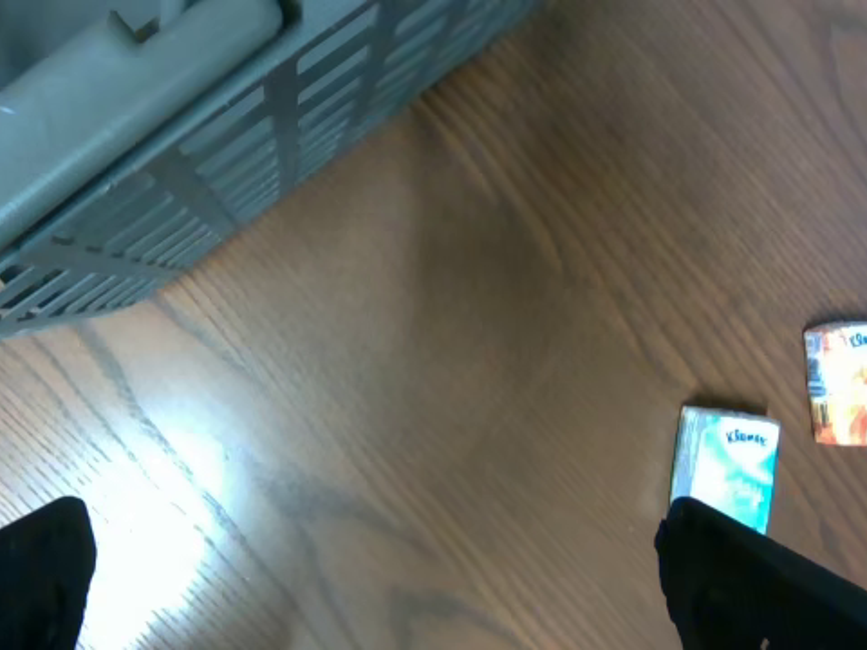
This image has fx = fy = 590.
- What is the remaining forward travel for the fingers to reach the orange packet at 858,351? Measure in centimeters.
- 24 cm more.
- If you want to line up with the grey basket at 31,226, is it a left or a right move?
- Left, I think.
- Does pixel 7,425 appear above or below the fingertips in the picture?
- In the picture, pixel 7,425 is above the fingertips.
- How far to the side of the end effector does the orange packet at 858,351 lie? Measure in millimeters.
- 298 mm to the right.
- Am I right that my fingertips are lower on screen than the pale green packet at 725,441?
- Yes.
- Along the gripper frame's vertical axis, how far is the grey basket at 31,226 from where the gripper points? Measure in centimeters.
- The gripper's vertical error to the grey basket at 31,226, expressed in its own frame, is 4 cm up.
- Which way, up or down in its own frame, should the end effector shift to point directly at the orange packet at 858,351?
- For pointing at the orange packet at 858,351, the required vertical shift in the tool frame is down.
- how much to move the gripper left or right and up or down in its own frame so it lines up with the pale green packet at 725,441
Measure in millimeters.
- Shift 209 mm to the right and 140 mm down.
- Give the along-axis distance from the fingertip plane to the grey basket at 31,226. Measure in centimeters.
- Approx. 5 cm.
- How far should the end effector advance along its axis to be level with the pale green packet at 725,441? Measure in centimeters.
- About 21 cm along the axis.
